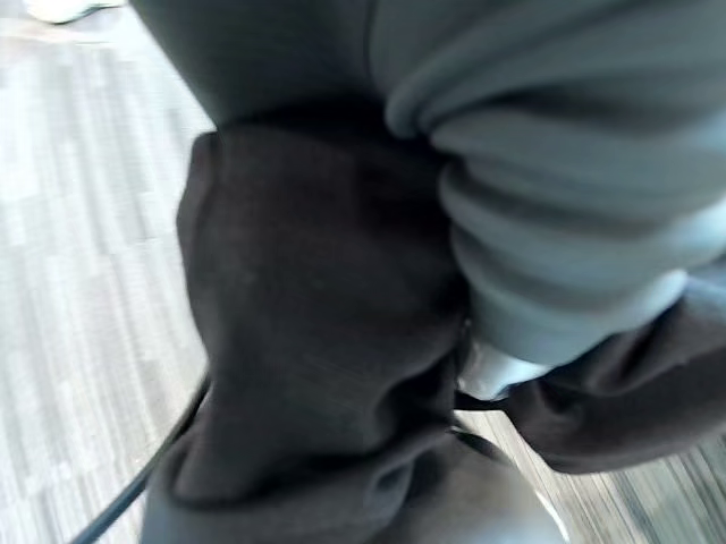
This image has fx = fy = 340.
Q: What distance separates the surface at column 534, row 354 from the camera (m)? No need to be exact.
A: Roughly 0.08 metres from the viewpoint.
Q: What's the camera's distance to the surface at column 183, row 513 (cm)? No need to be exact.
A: Close to 9 centimetres.
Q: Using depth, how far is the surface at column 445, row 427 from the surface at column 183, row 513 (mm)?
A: My estimate is 72 millimetres.
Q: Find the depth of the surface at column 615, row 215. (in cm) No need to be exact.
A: It's roughly 6 centimetres from the lens.
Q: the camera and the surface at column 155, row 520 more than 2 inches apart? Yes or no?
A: yes
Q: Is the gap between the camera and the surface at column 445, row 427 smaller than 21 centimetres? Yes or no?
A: yes
